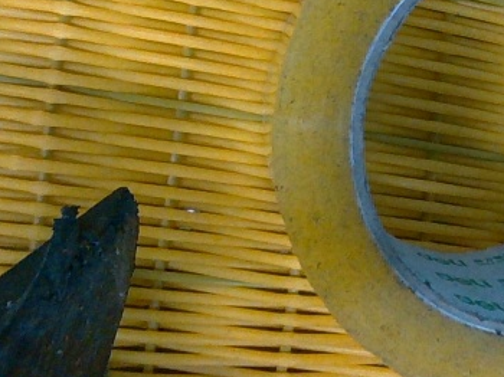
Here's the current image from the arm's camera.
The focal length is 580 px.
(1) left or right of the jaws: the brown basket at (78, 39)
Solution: Should be left.
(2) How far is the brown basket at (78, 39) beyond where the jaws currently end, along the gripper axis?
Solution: About 5.9 cm, forward only.
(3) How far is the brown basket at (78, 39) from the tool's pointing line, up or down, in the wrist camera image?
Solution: Offset is 0.8 cm up.
